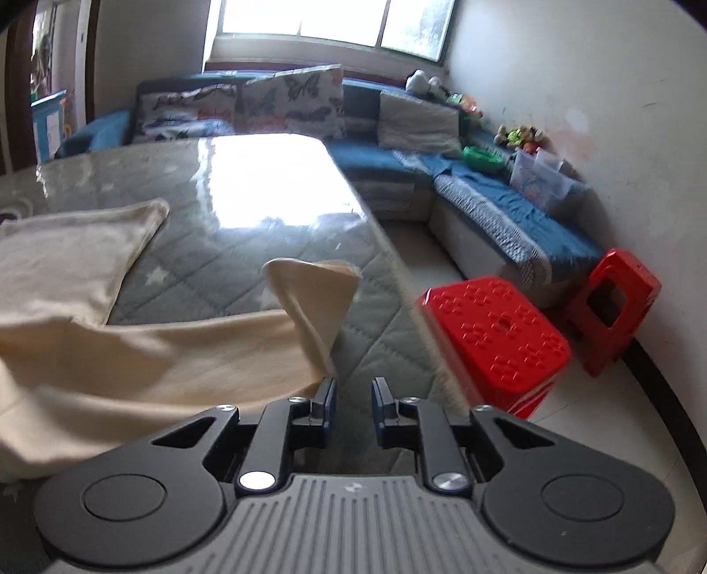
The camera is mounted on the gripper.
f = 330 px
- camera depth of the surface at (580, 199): 4.7 ft
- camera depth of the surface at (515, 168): 5.4 ft
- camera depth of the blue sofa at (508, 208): 4.7 ft
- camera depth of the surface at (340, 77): 5.4 ft
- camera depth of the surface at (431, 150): 6.1 ft
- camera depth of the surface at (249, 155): 1.5 ft
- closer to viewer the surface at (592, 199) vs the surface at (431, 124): the surface at (592, 199)
